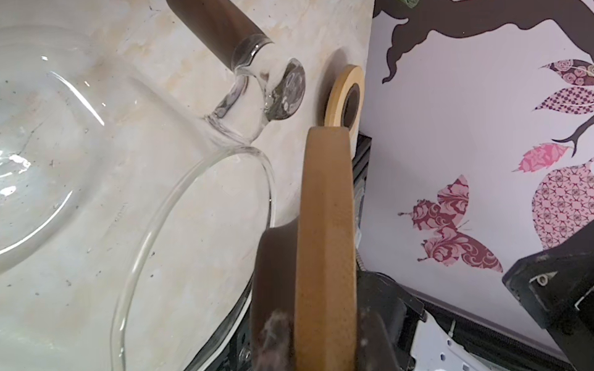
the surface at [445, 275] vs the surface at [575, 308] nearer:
the surface at [575, 308]
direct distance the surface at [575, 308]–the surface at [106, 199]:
27.2cm
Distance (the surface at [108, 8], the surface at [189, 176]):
12.6cm
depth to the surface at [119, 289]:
27.0cm
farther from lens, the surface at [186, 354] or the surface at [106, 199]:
the surface at [186, 354]
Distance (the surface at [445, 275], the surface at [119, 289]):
64.8cm
